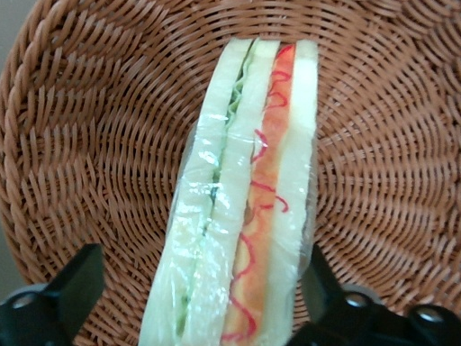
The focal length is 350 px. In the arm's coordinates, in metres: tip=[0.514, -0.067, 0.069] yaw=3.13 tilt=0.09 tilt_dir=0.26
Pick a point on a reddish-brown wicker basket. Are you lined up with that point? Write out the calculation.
Reddish-brown wicker basket: pixel (405, 1)
Where the gripper would land: (205, 250)
Offset right in the picture ≈ 0.098 m
Offset up in the picture ≈ 0.115 m
Picture right, in the arm's axes = (cos(yaw), sin(yaw)) = (cos(3.13), sin(3.13)) = (-1.000, 0.012)
Picture up, in the arm's axes = (-sin(yaw), cos(yaw)) = (-0.012, -1.000)
Move = offset right × picture right + offset up × picture up = 0.098 × (-1.000, 0.012) + 0.115 × (-0.012, -1.000) = (-0.099, -0.114) m
New position = tip + move = (0.514, -0.067) + (-0.099, -0.114) = (0.415, -0.181) m
Length of the move = √((-0.099)² + (-0.114)²) = 0.151 m
Lined up (within 0.02 m)? 0.151 ≥ 0.02, so no
